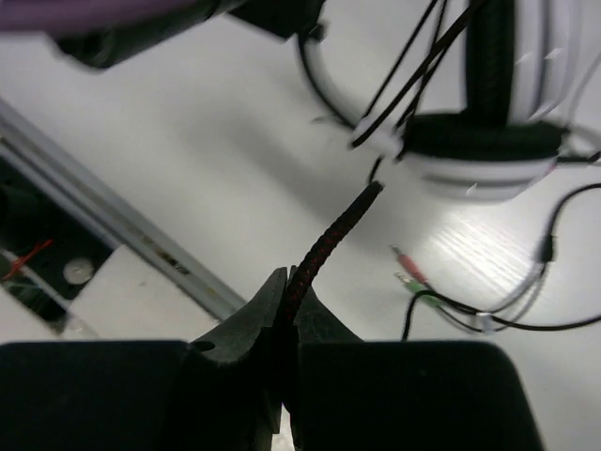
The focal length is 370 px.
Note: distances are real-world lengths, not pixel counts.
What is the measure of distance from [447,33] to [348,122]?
91mm

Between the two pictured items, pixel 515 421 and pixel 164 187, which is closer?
pixel 515 421

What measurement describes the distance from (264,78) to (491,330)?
14.10 inches

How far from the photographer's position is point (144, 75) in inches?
16.96

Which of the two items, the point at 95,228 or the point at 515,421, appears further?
the point at 95,228

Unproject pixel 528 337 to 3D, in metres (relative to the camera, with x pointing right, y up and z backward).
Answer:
(0.219, -0.106, -0.356)

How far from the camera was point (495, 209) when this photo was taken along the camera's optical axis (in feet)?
1.241

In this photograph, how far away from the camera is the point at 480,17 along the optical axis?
0.201 meters

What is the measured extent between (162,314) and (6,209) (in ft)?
0.581

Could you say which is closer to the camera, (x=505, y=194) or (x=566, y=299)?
(x=505, y=194)

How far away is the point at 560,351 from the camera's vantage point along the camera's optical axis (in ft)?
1.153

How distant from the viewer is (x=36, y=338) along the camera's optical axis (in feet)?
1.291

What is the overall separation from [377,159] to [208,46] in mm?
238

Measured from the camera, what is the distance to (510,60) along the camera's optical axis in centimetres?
20.1

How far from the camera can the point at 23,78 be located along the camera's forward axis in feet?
1.447

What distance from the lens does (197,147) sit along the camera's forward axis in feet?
1.351

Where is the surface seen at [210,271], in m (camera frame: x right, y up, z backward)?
(-0.096, -0.045, -0.388)
